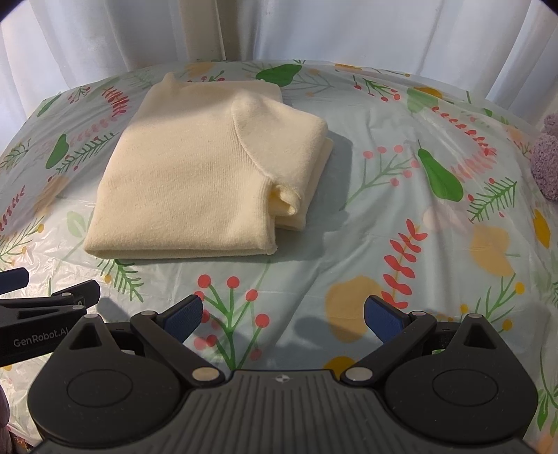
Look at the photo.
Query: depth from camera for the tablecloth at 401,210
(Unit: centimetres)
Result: 25.7
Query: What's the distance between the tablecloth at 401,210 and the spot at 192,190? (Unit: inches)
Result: 8.2
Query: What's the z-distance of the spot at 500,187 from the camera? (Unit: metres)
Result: 0.262
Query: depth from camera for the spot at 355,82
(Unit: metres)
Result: 0.359
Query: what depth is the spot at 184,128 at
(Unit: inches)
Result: 9.8
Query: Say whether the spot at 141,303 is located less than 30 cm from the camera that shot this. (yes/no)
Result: yes
